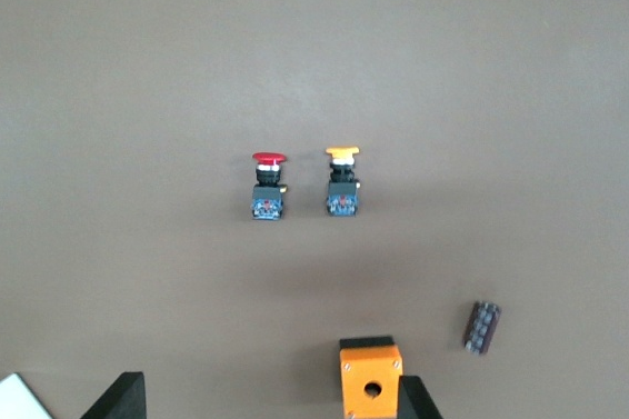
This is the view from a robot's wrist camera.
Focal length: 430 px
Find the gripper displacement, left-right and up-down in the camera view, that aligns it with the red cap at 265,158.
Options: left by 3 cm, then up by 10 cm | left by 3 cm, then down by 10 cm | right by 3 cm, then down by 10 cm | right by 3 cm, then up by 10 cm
left by 3 cm, then up by 10 cm
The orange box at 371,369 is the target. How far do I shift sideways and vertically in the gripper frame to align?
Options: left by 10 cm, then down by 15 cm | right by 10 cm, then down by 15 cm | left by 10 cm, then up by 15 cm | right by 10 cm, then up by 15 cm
right by 10 cm, then down by 15 cm
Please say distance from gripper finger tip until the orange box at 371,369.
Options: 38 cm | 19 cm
38 cm
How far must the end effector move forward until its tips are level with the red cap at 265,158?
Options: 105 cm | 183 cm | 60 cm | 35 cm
35 cm
